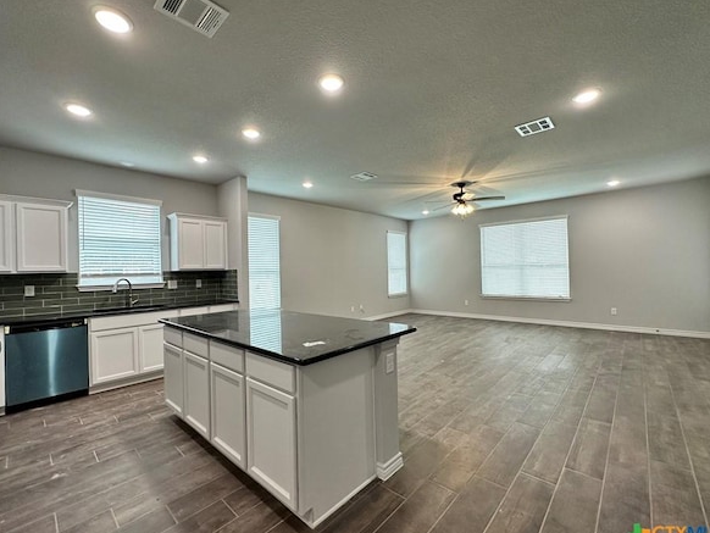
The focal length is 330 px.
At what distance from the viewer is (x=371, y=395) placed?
2.12 metres

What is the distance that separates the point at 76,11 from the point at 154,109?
43.0 inches

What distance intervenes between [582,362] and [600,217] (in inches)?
143

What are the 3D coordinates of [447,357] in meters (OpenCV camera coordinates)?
(1.33, 1.33, 4.83)

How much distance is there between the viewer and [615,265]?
6567 mm

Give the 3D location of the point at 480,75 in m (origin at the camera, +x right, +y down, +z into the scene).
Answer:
(0.94, -1.44, 2.52)

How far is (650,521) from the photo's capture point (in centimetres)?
178

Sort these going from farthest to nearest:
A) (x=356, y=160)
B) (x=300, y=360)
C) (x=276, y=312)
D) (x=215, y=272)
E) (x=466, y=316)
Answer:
(x=466, y=316), (x=215, y=272), (x=356, y=160), (x=276, y=312), (x=300, y=360)

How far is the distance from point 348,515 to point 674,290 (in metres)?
7.13

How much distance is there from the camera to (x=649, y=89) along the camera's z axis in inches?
110

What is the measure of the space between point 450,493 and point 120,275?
455 cm

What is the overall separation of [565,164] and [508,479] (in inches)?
167

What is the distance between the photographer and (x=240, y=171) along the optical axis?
4676 mm

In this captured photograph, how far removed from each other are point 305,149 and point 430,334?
4.23 meters

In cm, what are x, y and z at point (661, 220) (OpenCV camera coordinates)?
(553, -83, 610)

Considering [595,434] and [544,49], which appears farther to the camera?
[595,434]

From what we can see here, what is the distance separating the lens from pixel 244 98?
2760mm

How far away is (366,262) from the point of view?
830 cm

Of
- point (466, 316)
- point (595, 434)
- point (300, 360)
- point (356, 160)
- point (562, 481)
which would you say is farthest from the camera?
point (466, 316)

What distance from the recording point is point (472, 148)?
13.1ft

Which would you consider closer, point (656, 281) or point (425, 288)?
point (656, 281)

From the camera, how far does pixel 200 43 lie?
82.5 inches

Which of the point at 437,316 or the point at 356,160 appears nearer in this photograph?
the point at 356,160
